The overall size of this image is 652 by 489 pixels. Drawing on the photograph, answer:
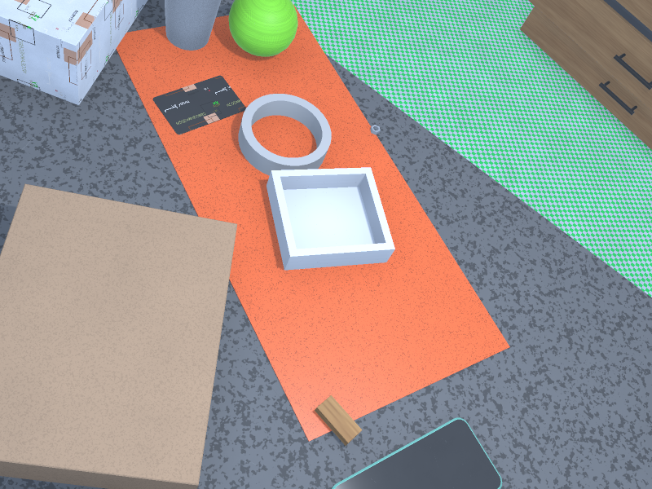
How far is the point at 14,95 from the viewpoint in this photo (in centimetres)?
72.9

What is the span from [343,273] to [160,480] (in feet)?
0.896

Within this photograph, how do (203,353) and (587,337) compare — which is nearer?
(203,353)

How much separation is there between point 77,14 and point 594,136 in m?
1.601

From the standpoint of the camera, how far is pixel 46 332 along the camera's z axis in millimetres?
566

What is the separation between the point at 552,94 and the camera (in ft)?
6.613

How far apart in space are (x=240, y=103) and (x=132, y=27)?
15.4 cm

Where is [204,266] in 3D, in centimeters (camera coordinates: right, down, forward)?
(-10.5, 1.9, 63.0)

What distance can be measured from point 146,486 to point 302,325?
7.96 inches

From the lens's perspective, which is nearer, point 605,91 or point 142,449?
point 142,449

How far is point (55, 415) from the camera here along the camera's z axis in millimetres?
537

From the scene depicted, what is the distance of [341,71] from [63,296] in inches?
17.18

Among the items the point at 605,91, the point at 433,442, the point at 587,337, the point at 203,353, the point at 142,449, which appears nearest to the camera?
the point at 142,449

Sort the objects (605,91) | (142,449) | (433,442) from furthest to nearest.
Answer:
(605,91) > (433,442) > (142,449)

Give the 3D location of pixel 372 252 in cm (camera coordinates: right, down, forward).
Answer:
(4.5, 0.8, 71.1)

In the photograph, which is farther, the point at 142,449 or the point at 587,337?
the point at 587,337

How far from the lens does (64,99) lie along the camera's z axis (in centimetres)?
73.9

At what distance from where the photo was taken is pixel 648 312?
2.605ft

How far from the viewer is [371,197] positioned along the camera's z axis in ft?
2.446

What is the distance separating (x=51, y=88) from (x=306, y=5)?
4.348 feet

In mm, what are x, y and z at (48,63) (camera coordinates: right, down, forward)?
(-267, -175, 702)

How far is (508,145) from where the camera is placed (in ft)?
6.134

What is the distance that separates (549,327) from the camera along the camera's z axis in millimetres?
751
